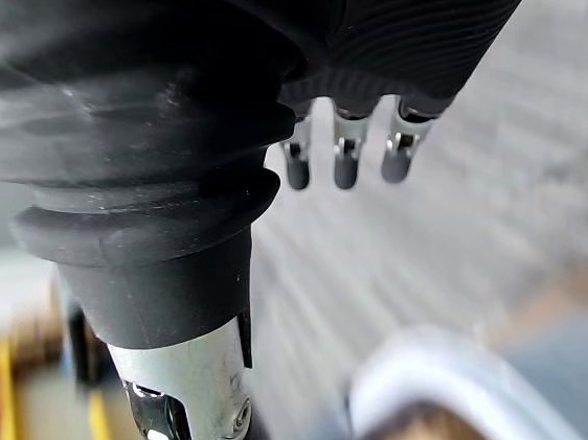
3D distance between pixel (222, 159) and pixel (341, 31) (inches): 1.6
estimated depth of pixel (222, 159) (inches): 2.4
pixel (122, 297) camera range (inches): 2.7
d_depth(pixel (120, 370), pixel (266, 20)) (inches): 1.0
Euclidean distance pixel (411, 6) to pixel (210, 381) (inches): 4.1
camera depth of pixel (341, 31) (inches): 2.8
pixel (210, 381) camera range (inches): 3.4
